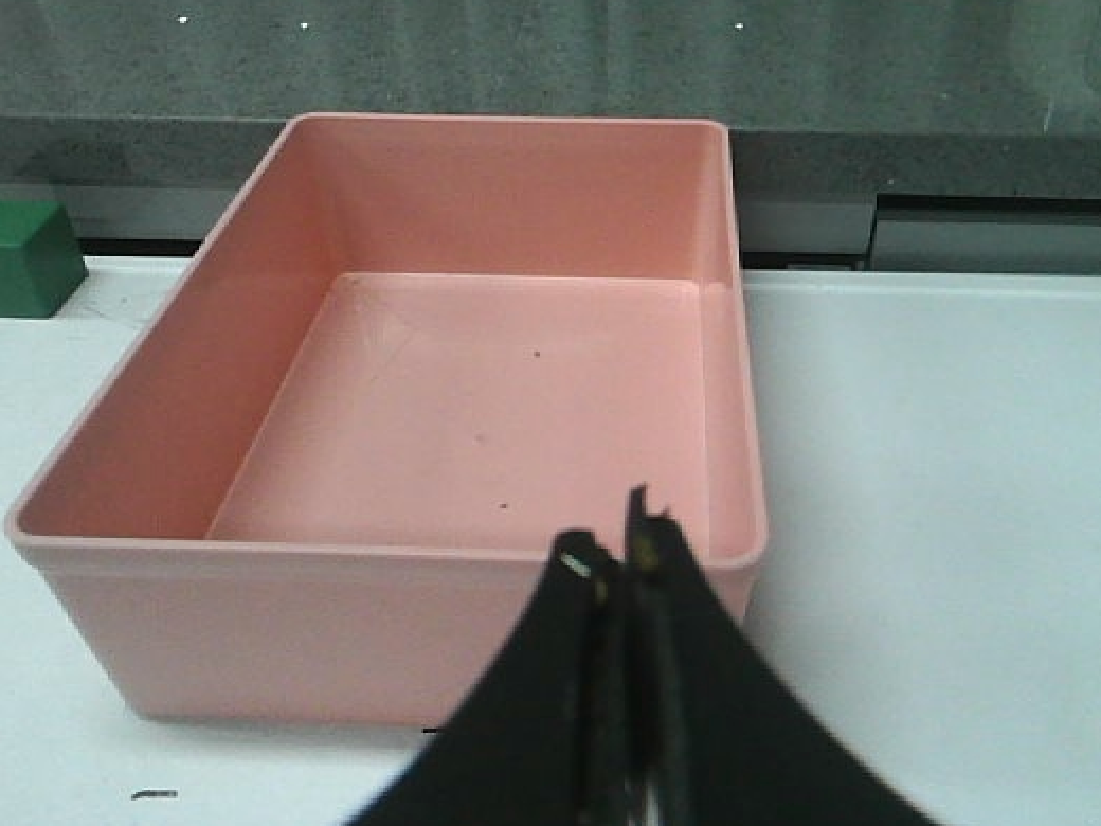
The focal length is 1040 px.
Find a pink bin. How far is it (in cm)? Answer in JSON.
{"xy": [407, 568], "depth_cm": 32.1}
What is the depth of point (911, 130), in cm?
58.5
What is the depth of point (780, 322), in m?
0.59
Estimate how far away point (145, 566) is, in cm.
32.6
